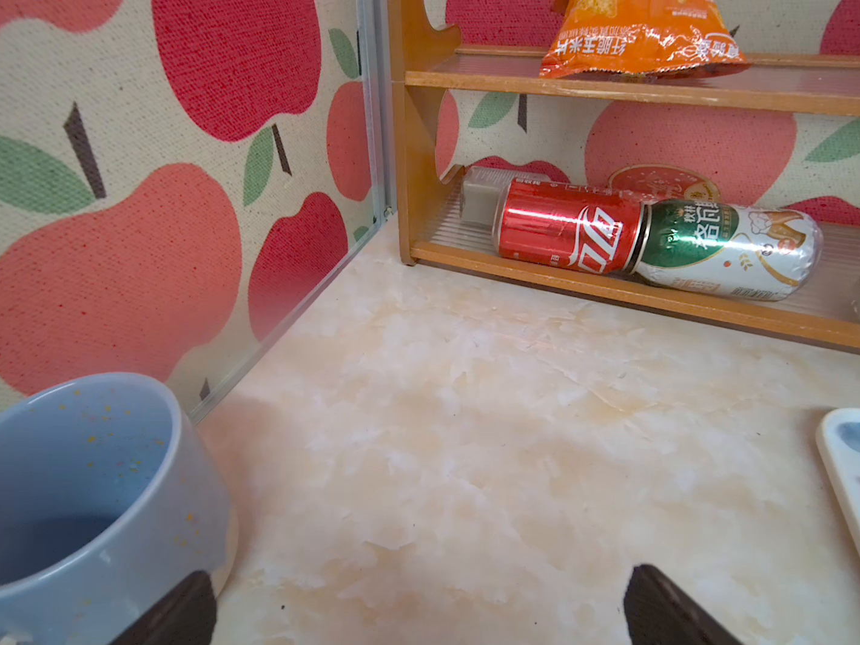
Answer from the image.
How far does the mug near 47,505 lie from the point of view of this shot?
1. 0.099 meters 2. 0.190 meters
2
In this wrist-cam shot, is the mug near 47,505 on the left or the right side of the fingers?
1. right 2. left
2
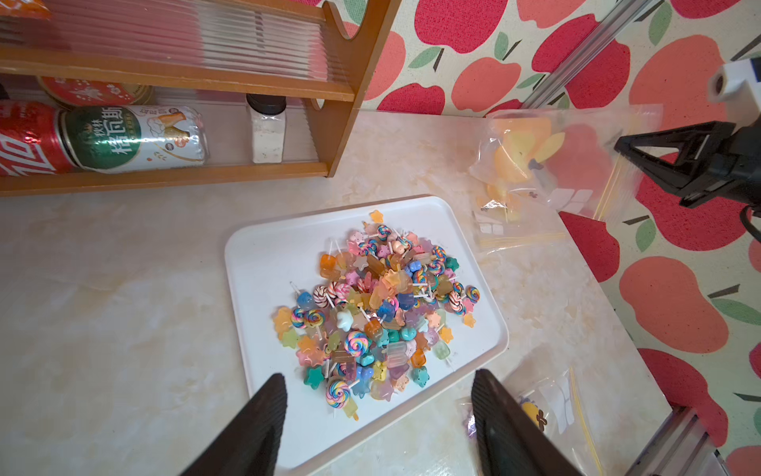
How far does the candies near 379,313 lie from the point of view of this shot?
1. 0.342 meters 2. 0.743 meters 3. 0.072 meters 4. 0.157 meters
1
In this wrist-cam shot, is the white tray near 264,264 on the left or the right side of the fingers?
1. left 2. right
1
